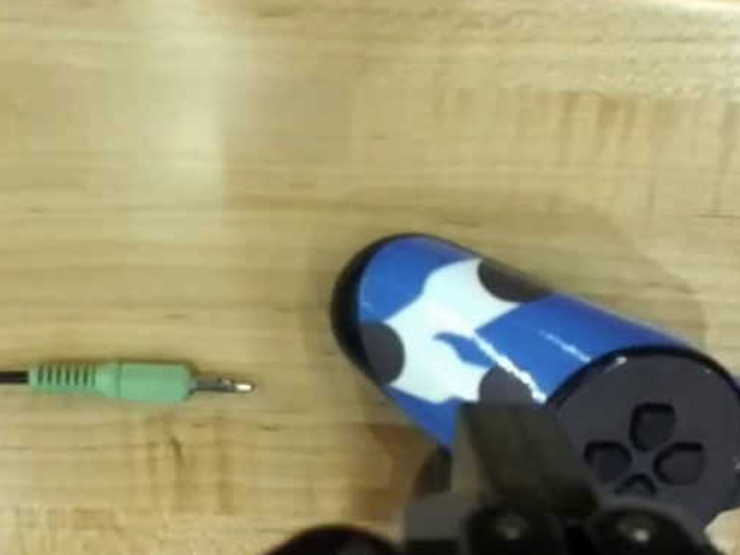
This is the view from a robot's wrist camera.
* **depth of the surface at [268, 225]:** 245 mm
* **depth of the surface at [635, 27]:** 237 mm
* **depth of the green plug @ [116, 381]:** 244 mm
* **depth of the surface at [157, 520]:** 264 mm
